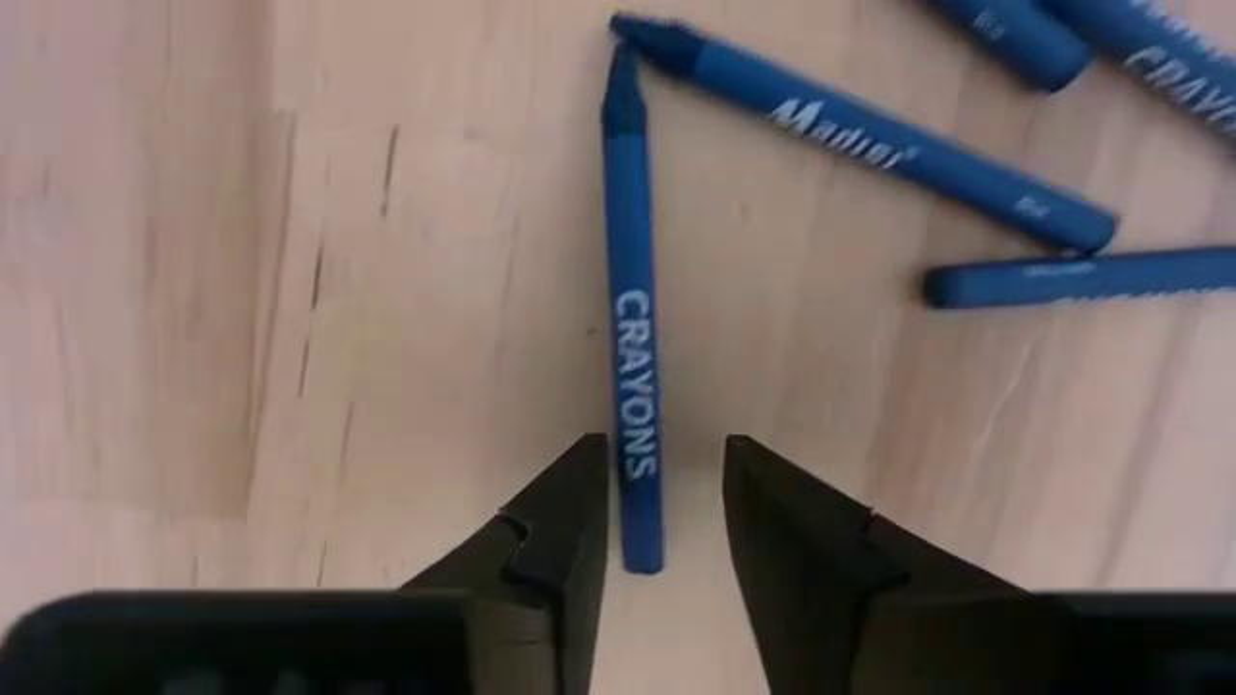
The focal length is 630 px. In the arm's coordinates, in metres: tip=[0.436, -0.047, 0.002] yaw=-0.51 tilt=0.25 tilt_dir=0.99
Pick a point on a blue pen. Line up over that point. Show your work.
Blue pen: pixel (821, 114)
Where the gripper would land: (672, 454)
Offset right in the picture ≈ 0.022 m
Offset up in the picture ≈ 0.057 m
Picture right, in the arm's axes = (cos(yaw), sin(yaw)) = (cos(-0.51), sin(-0.51)) = (0.873, -0.488)
Picture up, in the arm's axes = (-sin(yaw), cos(yaw)) = (0.488, 0.873)
Move = offset right * picture right + offset up * picture up = 0.022 * (0.873, -0.488) + 0.057 * (0.488, 0.873) = (0.047, 0.039) m
Goal = tip + move = (0.436, -0.047) + (0.047, 0.039) = (0.483, -0.008) m
Length of the move = sqrt(0.047^2 + 0.039^2) = 0.061 m
Already lined up (within 0.02 m)? 0.061 >= 0.02, so no
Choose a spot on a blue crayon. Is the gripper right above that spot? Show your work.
Blue crayon: pixel (1011, 282)
Where the gripper would land: (672, 454)
Offset right in the picture ≈ 0.055 m
Offset up in the picture ≈ 0.031 m
Picture right, in the arm's axes = (cos(yaw), sin(yaw)) = (cos(-0.51), sin(-0.51)) = (0.873, -0.488)
Picture up, in the arm's axes = (-sin(yaw), cos(yaw)) = (0.488, 0.873)
Move = offset right * picture right + offset up * picture up = 0.055 * (0.873, -0.488) + 0.031 * (0.488, 0.873) = (0.063, 0.000) m
Goal = tip + move = (0.436, -0.047) + (0.063, 0.000) = (0.499, -0.047) m
Length of the move = sqrt(0.063^2 + 0.000^2) = 0.063 m
Lined up (within 0.02 m)? 0.063 >= 0.02, so no
